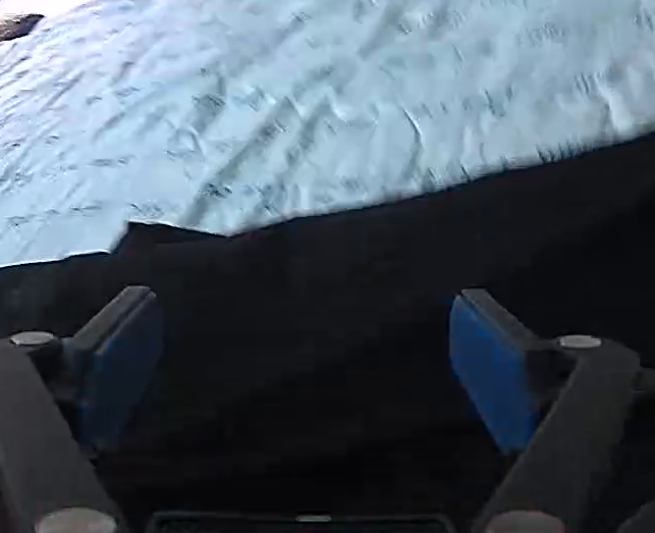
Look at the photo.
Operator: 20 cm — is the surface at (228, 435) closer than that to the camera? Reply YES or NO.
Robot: NO
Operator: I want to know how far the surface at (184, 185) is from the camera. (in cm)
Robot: About 50.1 cm
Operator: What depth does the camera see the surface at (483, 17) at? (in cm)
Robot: About 51.4 cm
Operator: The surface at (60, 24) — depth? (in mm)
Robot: About 1078 mm
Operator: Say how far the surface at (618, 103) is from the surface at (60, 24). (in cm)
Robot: About 95.1 cm
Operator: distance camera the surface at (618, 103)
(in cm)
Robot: About 36.8 cm
